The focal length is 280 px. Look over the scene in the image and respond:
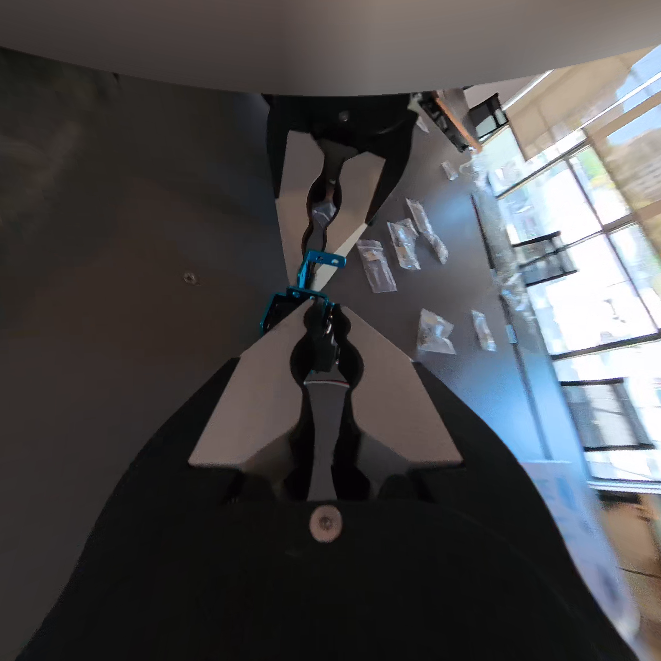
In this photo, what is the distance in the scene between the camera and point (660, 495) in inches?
79.37

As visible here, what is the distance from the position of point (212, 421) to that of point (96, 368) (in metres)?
0.096

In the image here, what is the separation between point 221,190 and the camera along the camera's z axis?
8.17 inches

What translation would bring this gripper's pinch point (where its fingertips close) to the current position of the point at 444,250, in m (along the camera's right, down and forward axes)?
(0.177, -0.110, 0.273)

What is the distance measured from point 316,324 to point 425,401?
0.225ft

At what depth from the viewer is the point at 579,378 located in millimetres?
2841

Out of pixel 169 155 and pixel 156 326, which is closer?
pixel 156 326

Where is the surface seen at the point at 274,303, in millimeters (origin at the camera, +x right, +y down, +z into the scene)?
(-32, -16, 158)

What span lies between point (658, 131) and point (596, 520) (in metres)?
4.364

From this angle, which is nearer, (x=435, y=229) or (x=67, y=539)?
(x=67, y=539)

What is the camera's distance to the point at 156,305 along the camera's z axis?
155 millimetres

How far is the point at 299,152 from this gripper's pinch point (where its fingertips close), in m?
0.101

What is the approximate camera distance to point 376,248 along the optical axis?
1.017 feet

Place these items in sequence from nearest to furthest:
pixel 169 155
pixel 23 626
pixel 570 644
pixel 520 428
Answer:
pixel 570 644 → pixel 23 626 → pixel 169 155 → pixel 520 428

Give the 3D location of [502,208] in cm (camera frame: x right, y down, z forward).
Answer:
(247.5, -175.5, 399.9)

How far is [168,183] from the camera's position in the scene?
183 millimetres

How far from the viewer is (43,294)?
0.127 meters

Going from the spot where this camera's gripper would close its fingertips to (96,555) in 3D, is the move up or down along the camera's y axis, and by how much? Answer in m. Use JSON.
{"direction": "down", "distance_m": 0.053}

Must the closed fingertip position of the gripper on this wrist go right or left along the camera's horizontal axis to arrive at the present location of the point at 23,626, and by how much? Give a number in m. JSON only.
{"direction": "left", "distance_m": 0.104}

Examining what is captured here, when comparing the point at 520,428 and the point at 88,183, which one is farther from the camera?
the point at 520,428

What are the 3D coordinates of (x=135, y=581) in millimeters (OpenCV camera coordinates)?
(-30, 39, 43)

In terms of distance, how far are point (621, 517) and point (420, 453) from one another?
4453mm

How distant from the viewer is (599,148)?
314.1 cm

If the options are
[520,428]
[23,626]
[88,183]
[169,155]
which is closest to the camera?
[23,626]

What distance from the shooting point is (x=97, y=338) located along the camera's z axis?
13.4cm

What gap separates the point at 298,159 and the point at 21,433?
19.0 cm

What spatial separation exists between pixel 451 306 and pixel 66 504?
0.400 metres
